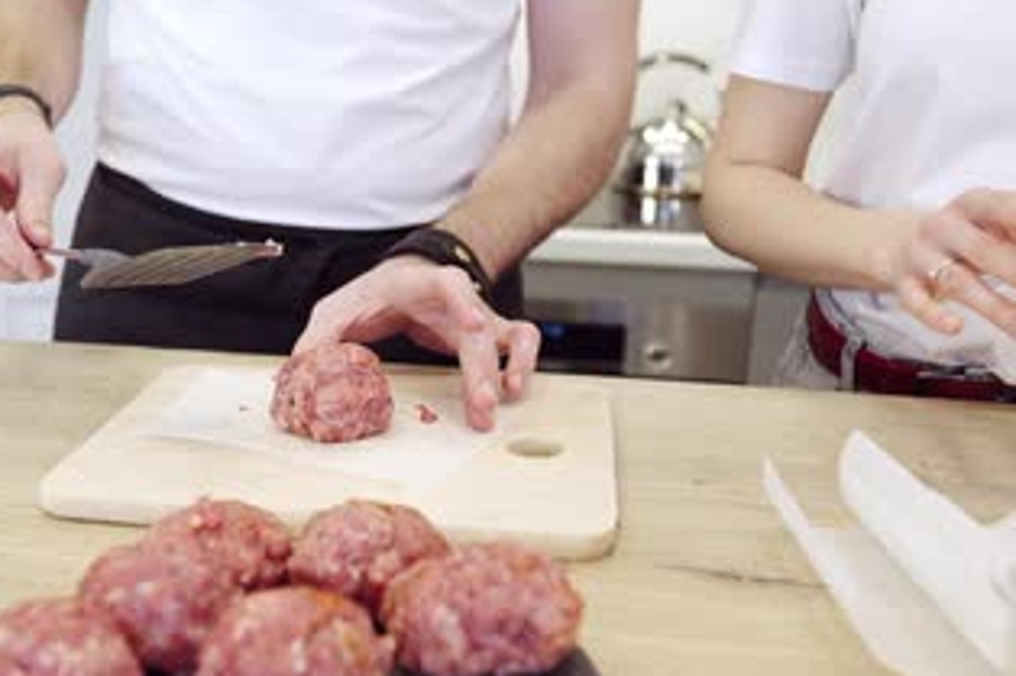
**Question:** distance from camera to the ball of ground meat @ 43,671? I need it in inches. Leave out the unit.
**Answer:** 23.1

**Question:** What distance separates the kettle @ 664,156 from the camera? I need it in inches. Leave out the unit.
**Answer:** 77.4

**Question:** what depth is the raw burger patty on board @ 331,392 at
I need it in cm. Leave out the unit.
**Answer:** 84.6

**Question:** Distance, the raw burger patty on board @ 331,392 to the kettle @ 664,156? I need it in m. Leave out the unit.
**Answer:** 1.229

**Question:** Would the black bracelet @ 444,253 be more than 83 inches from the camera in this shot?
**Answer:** Nope

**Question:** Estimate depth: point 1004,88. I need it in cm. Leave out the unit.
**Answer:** 93.4

